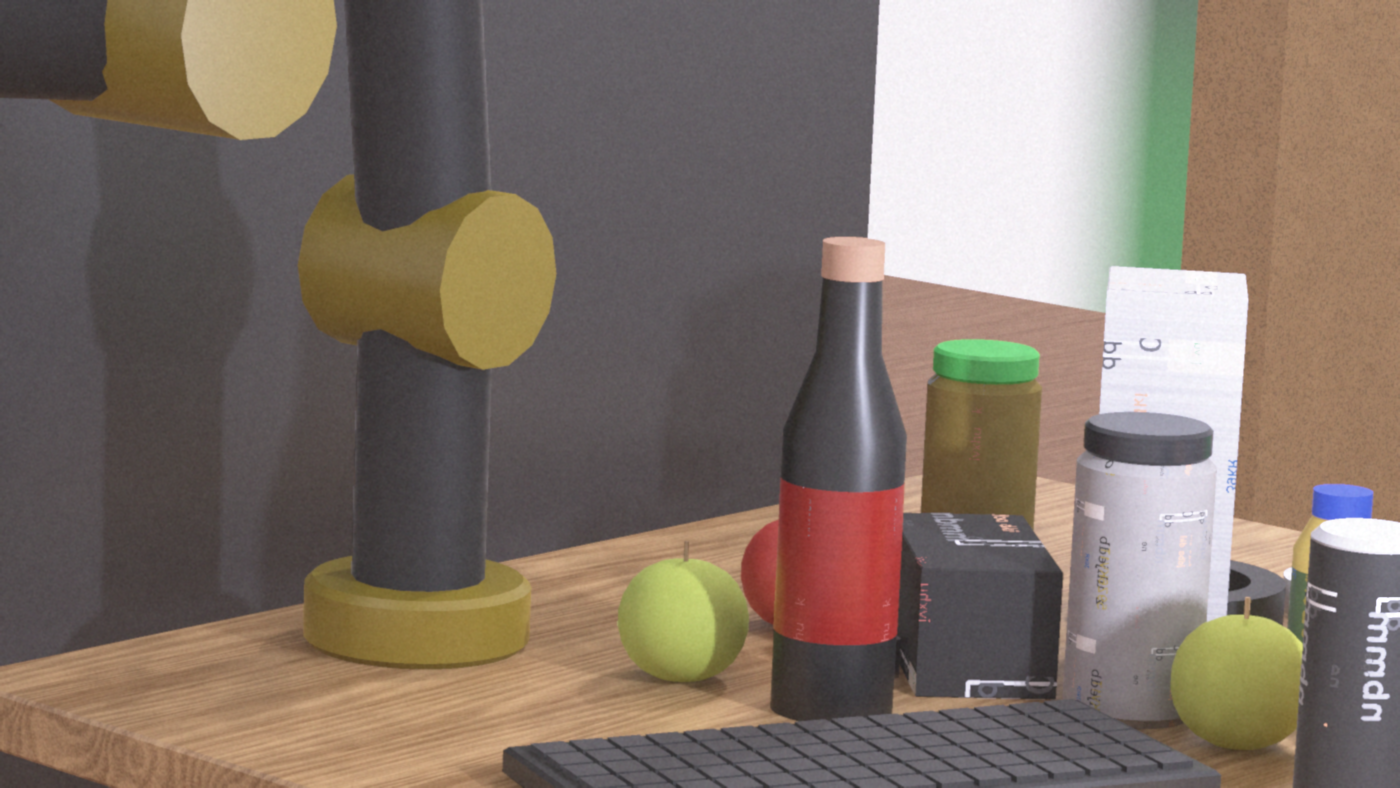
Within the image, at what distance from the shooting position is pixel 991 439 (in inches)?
85.36

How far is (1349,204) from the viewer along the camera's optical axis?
5227 millimetres

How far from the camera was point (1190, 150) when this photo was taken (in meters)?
5.167

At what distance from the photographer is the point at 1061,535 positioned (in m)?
2.385

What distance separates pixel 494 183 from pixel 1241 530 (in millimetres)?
491

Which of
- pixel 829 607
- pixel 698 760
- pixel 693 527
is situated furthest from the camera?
pixel 693 527

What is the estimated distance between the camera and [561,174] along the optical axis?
2401mm

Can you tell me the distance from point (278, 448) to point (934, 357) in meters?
0.372

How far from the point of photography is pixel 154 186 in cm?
216.0

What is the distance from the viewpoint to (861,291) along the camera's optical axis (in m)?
1.927

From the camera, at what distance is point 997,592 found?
200.1 cm

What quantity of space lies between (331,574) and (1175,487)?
0.435 m

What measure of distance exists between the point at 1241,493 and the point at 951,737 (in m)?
3.350

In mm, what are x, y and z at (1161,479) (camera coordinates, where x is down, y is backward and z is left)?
(41, -1938, -221)

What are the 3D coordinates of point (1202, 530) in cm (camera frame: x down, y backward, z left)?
(6.6, -195.6, -24.3)

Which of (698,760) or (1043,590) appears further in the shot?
(1043,590)

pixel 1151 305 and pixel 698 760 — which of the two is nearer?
pixel 698 760

